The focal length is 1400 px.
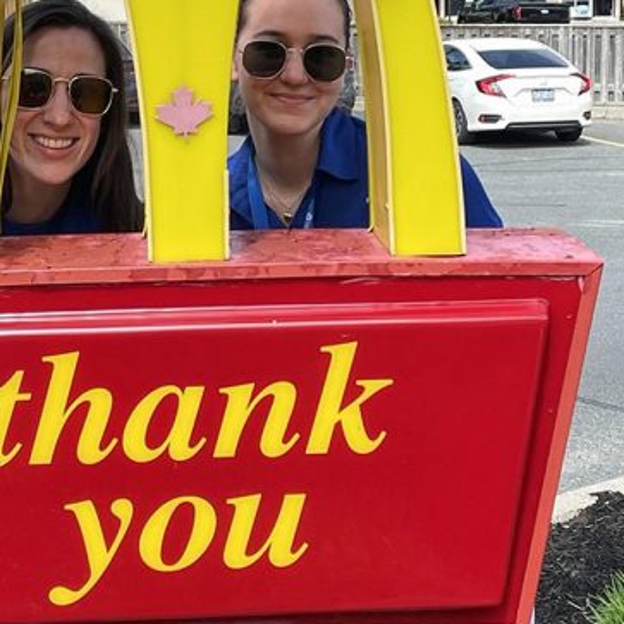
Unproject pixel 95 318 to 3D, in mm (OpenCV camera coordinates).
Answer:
(-219, 7, 1414)

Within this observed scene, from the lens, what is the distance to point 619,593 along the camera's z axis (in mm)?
3164

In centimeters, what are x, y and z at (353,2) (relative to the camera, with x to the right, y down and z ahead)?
(5, -36, 162)

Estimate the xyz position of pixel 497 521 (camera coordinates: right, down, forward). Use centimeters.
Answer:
(20, 23, 154)

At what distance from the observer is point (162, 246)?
57.9 inches

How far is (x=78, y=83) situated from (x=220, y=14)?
470mm

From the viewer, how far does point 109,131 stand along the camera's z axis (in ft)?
6.86

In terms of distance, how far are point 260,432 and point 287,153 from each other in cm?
67

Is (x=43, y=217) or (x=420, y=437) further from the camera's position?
(x=43, y=217)

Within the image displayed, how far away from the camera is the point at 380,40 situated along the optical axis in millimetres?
1541

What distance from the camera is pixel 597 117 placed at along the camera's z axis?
20.1m

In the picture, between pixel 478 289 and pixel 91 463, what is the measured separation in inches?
17.4

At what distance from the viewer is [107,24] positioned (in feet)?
6.86

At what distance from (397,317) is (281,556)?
11.3 inches

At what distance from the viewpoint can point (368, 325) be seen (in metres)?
1.44

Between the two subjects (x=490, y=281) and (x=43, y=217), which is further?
(x=43, y=217)

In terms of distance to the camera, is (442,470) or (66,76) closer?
(442,470)

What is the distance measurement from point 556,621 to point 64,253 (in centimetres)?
205

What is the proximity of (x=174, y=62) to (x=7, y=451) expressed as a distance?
1.46ft

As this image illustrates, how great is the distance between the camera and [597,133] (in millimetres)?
18232

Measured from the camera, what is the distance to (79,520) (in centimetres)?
147
